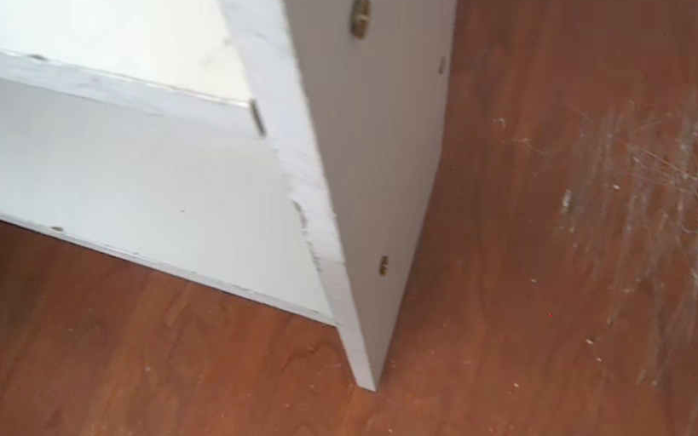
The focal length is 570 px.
How do the spot at 568,364 and the spot at 356,316 compare, which is closer to the camera? Return JSON. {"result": "spot at 356,316"}
How far off is the spot at 6,313 from whoever took this picture in inches? Roughly is fine. Return JSON. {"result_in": 14}
Estimate the real-world distance between the spot at 448,405 and the spot at 228,16. [inches] Roughly is fine. Return JSON. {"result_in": 10}
Please report the distance between the lens and the spot at 228,16. [inches] Roughly is fine. Return JSON. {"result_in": 3}
Distance, the spot at 568,364 to the spot at 344,157 in inches? Roughly is fine. Return JSON. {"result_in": 9}
Range to the spot at 448,405 in inches? Roughly is fine. Return JSON. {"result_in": 12}
How far off is the spot at 344,157 from whoever took this picture in inches? Roughly is fine. Return JSON. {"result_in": 5}
Depth of the spot at 331,208 from the viewer in inches? Roughly is fine. Return JSON. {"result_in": 5}
